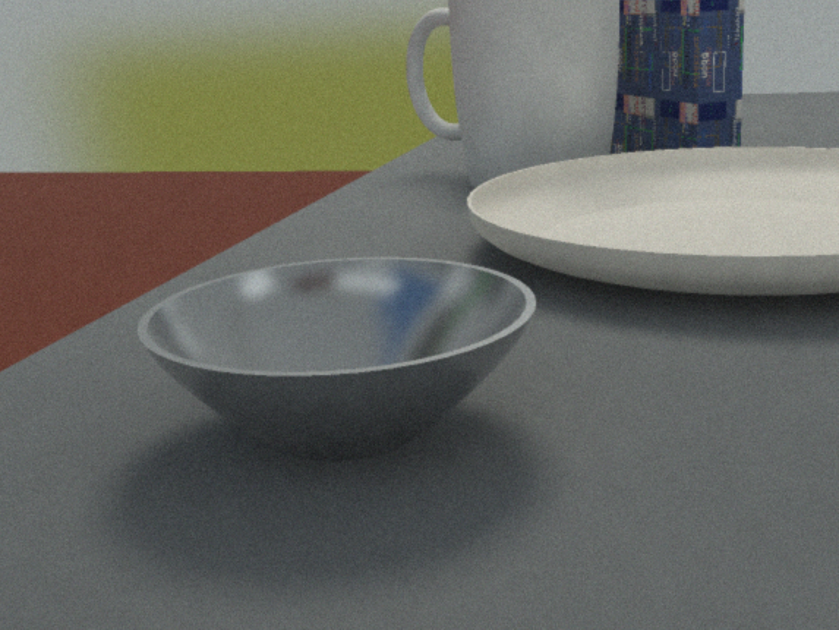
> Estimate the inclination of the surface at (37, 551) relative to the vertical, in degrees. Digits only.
90
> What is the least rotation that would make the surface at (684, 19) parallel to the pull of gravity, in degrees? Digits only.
0
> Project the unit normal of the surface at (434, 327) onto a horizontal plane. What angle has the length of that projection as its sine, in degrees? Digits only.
47
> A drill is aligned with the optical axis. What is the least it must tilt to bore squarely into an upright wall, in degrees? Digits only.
17
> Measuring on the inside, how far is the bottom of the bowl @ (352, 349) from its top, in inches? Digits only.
1.2
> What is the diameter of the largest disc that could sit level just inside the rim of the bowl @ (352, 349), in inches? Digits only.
3.7
